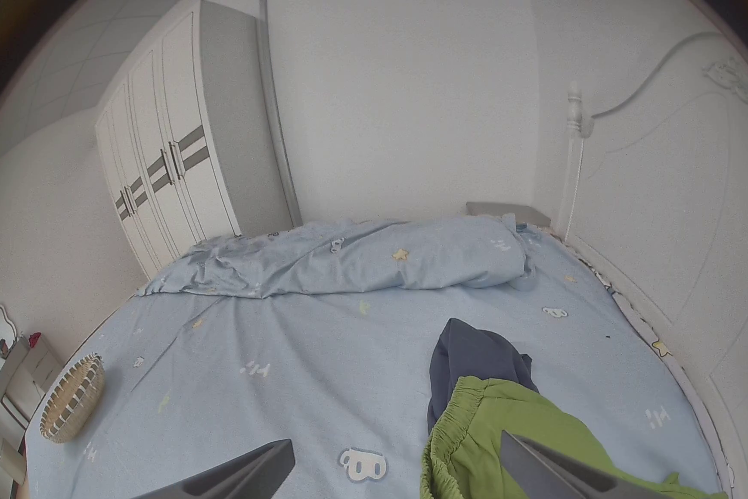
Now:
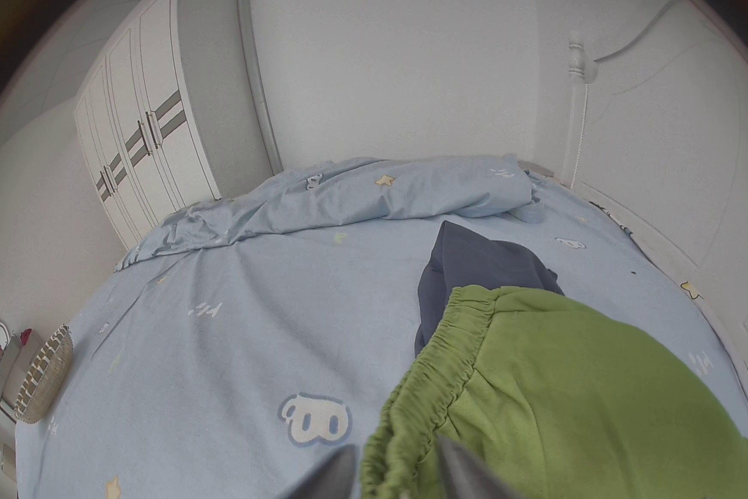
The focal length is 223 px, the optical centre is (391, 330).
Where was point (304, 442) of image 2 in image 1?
[358, 480]
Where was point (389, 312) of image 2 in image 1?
[409, 386]
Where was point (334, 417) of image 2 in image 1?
[377, 464]
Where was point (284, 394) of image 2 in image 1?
[340, 448]
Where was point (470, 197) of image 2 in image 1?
[471, 274]
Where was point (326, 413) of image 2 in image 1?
[371, 461]
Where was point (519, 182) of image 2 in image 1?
[514, 257]
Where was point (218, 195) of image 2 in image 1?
[238, 231]
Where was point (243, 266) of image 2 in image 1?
[282, 327]
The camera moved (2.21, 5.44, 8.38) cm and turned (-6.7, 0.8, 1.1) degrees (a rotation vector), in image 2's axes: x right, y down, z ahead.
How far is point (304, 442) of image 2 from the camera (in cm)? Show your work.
Match in image 1: (358, 480)
Lens distortion: too large to triangulate
Estimated depth ~ 13.0 cm
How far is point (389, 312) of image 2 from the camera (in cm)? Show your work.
Match in image 1: (409, 386)
Lens distortion: small
Without the rotation = (409, 386) rotated by (6.7, -0.8, -1.1) degrees = (406, 359)
Shift in y = 359 - 312 = 47 px
Pixels from centre = 359 - 330 = 29 px
Depth = (focal length * move down - pixels from centre * move ahead) / shift = (223 * 5.44 - 29 * 8.38) / 47 = (1213.12 - 243.02) / 47 = 970.1 / 47 = 20.6 cm
